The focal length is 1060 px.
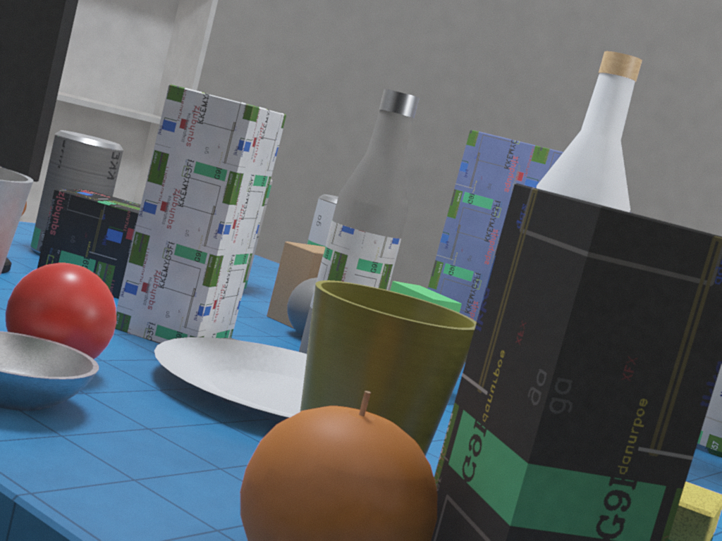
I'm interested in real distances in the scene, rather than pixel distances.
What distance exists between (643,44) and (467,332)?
14.178ft

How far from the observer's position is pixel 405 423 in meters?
0.540

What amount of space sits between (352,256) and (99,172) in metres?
0.299

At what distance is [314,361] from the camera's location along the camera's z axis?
55.2cm

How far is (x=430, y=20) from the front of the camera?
159.13 inches

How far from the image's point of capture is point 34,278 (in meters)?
0.642

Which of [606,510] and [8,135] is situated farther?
[8,135]

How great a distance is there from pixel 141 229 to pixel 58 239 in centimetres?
16.3

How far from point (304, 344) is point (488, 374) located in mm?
453

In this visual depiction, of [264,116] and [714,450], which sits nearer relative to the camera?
[264,116]

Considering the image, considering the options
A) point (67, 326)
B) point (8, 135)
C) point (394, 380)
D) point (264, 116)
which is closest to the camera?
point (394, 380)

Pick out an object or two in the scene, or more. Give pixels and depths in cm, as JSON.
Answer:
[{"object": "ball", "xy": [63, 308], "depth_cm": 63.1}]

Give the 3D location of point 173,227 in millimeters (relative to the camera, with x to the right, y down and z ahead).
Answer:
(-140, -32, 794)

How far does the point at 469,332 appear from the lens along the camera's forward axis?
54.4 centimetres

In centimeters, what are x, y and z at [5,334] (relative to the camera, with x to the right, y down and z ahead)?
(-20.6, 3.7, 61.8)

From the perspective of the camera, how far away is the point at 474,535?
431mm

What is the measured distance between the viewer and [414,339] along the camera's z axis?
20.73 inches

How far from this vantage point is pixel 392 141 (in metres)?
0.868
